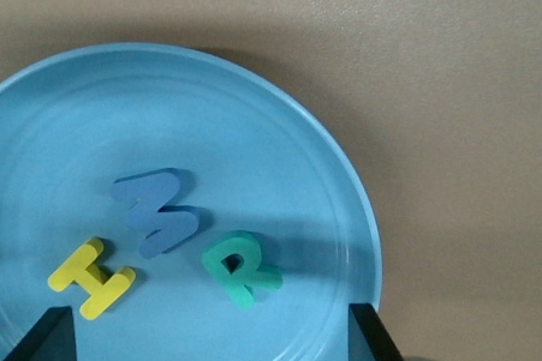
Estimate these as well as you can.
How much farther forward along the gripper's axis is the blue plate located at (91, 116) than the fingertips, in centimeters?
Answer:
4.6
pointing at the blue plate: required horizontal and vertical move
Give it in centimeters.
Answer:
left 5.4 and up 6.6
